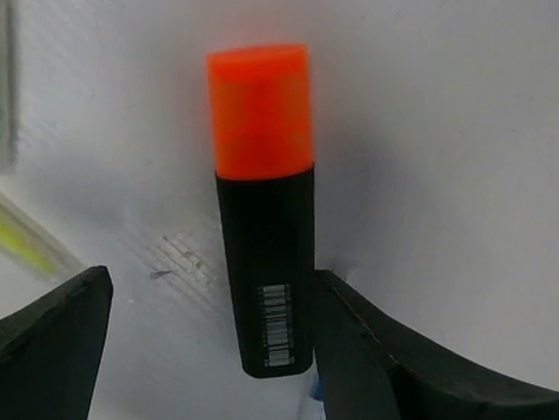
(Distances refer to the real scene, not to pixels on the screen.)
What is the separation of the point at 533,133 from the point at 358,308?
9.4 cm

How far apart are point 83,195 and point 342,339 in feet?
0.30

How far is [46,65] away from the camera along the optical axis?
14.2 centimetres

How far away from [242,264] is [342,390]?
0.193 ft

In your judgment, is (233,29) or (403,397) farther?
(233,29)

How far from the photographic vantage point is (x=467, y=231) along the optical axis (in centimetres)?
18.1

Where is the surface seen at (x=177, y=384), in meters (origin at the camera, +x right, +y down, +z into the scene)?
(-0.037, 0.062, 0.190)

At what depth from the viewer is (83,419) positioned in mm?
123

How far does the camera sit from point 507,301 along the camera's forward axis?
7.67 inches

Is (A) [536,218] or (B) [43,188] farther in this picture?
(A) [536,218]

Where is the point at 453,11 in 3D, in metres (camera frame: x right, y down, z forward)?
(0.047, -0.054, 0.153)

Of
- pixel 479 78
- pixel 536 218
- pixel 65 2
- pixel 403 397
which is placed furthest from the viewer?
pixel 536 218

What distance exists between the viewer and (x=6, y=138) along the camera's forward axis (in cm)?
14.7

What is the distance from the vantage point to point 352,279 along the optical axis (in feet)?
0.60

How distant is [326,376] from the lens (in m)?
0.13

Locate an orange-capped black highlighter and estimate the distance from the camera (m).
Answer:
(264,245), 0.155 m

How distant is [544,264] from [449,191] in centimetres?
4.7

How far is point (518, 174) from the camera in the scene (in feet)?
0.58
